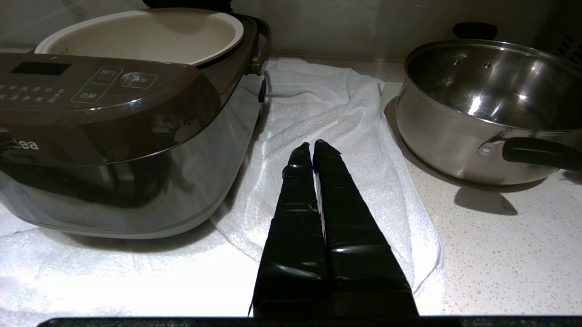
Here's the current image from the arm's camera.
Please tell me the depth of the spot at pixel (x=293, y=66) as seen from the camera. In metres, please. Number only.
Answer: 0.585
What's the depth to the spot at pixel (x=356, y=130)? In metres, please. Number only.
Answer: 0.471
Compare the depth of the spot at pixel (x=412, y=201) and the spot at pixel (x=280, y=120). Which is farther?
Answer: spot at pixel (x=280, y=120)
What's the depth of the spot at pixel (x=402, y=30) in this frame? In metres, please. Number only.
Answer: 0.575
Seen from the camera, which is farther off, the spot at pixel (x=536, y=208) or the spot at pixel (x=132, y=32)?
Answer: spot at pixel (x=132, y=32)
